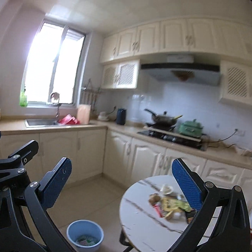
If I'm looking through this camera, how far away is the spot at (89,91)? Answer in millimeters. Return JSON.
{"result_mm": 1829}
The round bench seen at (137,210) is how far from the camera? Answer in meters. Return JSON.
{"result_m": 0.358}
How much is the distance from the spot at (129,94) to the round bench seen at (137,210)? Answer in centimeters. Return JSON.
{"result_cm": 183.6}
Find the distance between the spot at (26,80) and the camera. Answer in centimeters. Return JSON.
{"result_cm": 115.5}
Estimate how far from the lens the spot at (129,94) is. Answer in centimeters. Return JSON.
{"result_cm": 199.1}
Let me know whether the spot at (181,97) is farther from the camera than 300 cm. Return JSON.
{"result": false}
